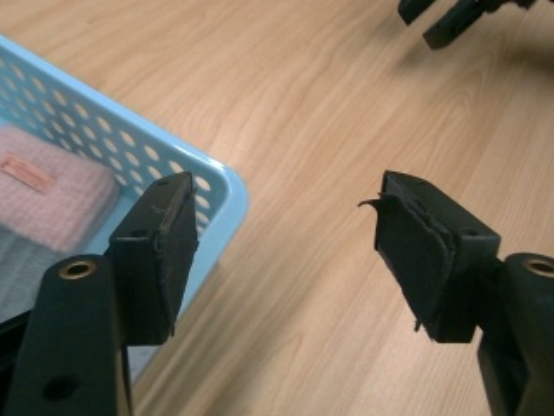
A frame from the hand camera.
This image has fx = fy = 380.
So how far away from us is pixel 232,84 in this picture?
306 millimeters
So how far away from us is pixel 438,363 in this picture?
218 millimeters
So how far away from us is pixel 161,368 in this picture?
196 millimeters
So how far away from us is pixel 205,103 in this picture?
292 millimeters
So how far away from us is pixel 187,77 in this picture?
303 millimeters
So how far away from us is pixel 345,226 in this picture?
254 millimeters
